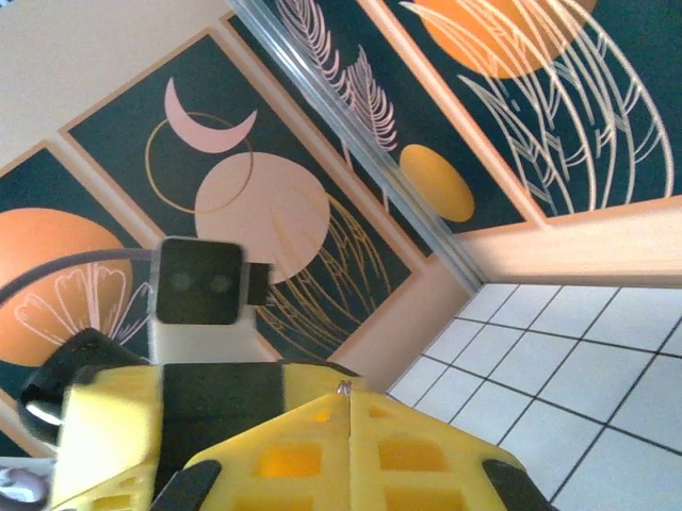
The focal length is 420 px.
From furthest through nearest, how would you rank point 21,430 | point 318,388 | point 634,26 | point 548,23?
point 21,430, point 548,23, point 634,26, point 318,388

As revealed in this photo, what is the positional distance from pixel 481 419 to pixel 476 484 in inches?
21.98

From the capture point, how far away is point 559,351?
55.2 cm

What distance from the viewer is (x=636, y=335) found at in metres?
0.484

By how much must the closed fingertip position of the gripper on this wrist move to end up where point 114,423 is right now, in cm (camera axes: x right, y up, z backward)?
(-6.2, -0.9, -1.8)

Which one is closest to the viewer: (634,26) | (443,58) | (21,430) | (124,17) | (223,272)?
(223,272)

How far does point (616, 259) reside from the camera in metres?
0.572

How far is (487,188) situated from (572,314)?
0.231 meters

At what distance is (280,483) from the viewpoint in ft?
0.191

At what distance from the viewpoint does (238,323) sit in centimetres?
20.8

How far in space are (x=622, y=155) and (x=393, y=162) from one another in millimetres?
439

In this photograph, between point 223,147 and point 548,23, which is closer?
point 548,23

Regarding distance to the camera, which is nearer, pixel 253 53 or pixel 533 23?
pixel 533 23

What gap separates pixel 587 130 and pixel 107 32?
30.69 inches

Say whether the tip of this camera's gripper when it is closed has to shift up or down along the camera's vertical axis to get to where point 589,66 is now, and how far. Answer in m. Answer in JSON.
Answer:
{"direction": "up", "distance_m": 0.229}

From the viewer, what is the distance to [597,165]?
1.614 ft

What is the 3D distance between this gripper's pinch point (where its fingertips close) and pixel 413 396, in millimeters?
663

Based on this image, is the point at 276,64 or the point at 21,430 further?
the point at 276,64

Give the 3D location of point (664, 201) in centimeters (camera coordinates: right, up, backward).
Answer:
(35.8, 6.4, -46.1)

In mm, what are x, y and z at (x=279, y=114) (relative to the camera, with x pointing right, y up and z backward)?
(-118, 282, -814)

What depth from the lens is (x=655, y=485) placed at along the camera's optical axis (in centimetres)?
35.0

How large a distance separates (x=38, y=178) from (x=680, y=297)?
94.0 cm

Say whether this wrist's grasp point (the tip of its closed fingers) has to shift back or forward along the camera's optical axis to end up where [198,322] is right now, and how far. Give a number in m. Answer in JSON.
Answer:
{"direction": "forward", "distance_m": 0.108}

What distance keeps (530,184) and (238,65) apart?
1.865 ft

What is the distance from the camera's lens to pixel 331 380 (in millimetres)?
159

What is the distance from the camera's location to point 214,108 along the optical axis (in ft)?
2.562

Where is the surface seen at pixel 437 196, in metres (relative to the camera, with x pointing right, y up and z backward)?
(0.187, 0.123, -0.813)
